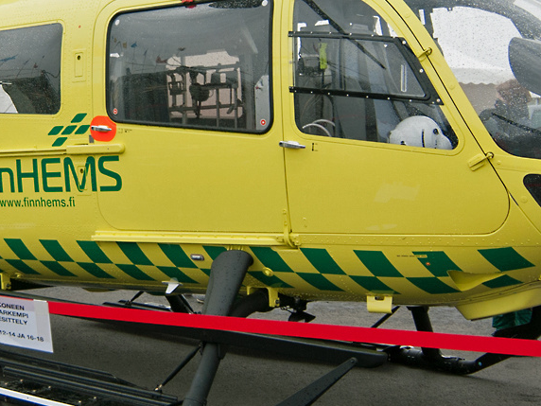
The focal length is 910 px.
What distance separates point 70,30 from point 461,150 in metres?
2.22

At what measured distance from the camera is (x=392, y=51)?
13.5 ft

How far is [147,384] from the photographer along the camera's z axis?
588 centimetres

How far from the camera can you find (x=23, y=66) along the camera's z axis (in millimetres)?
5031

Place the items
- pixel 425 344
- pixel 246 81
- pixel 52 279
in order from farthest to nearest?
pixel 52 279, pixel 246 81, pixel 425 344

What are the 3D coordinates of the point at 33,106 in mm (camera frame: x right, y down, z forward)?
(-1335, -540, 4992)

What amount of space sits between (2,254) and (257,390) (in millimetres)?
1833

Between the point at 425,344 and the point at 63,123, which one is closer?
the point at 425,344

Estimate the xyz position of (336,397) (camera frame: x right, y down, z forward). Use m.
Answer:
(0.39, 1.19, 5.92)

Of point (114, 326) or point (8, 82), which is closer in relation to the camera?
point (8, 82)

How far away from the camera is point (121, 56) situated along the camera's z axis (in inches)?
186

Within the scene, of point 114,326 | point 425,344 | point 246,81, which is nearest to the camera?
point 425,344

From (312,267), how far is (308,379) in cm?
204

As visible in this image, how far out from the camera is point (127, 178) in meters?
4.69

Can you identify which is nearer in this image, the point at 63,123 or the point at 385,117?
the point at 385,117

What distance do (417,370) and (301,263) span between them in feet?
8.30

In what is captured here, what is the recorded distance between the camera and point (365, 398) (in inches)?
233

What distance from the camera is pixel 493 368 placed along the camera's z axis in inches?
276

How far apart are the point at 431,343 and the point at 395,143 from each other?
939mm

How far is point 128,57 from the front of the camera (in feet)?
15.4

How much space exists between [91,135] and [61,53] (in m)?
0.53

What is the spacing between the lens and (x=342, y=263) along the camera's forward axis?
436 centimetres

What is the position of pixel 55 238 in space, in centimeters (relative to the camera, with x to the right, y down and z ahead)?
(-120, 20, 503)
